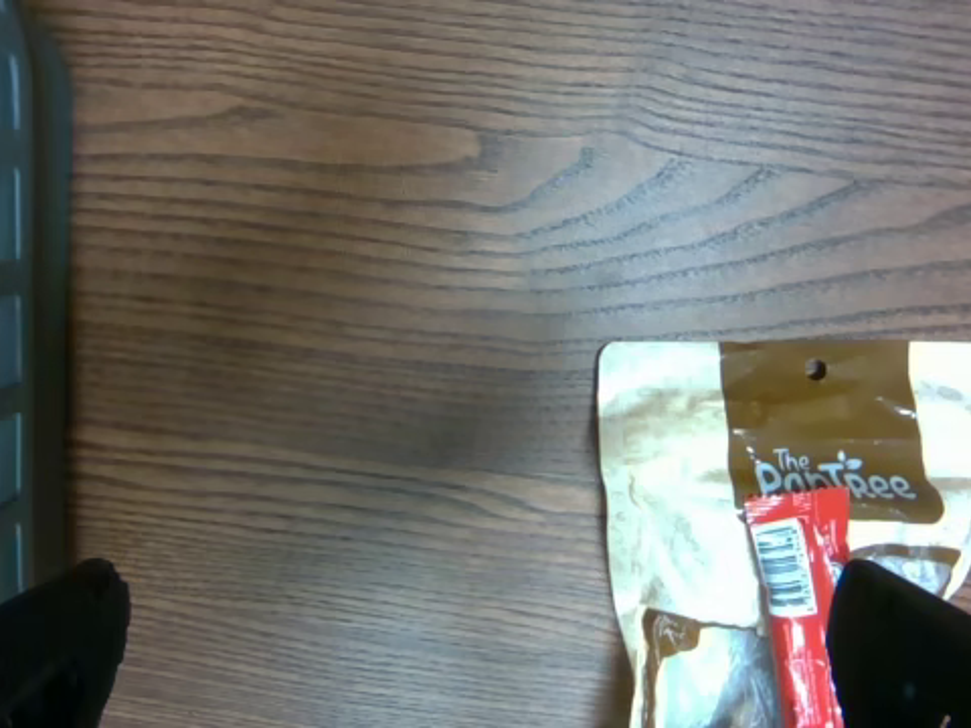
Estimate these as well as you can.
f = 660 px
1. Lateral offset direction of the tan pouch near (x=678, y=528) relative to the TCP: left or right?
Right.
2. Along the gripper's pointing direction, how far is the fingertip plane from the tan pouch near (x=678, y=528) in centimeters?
11.4 centimetres.
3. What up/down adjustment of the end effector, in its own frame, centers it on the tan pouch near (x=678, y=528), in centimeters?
8.3 centimetres down.
